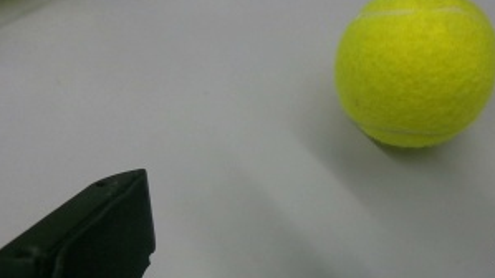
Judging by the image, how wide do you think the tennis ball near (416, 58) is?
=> Probably around 6cm.
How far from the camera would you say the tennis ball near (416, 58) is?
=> I'd say 12cm.
